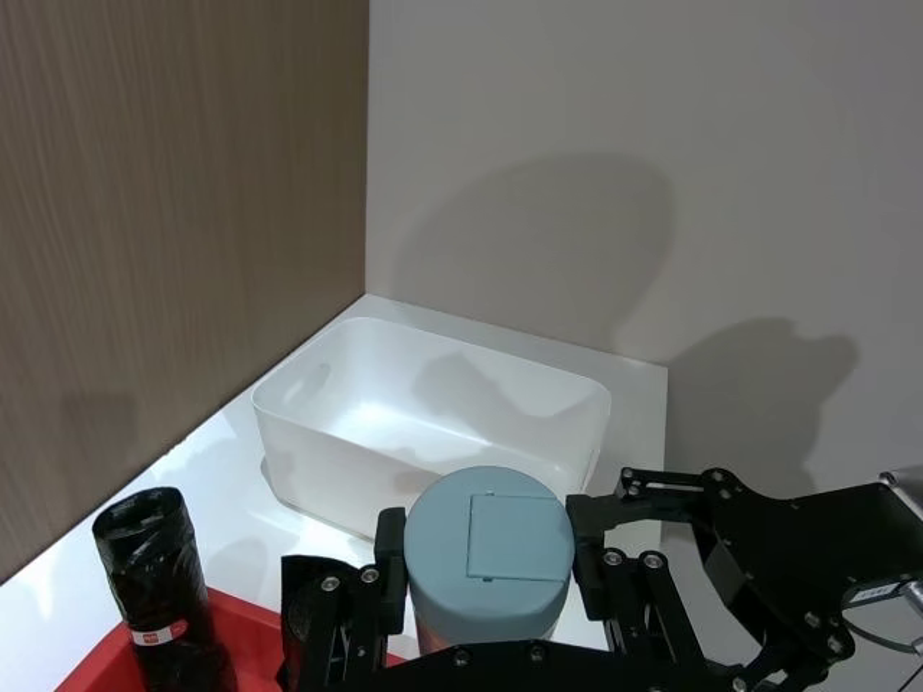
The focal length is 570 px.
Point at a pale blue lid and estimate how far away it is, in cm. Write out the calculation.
Location: (488, 537)
Edge pixels: (405, 555), (573, 555)
Span in pixels = 573 - 405 = 168 px
Real span ≈ 4.9 cm
Depth = focal length * real span / span in pixels = 570 * 4.9 / 168 = 16.6 cm
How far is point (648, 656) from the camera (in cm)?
14.2
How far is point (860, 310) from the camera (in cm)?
71.6
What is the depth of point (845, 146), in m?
0.65
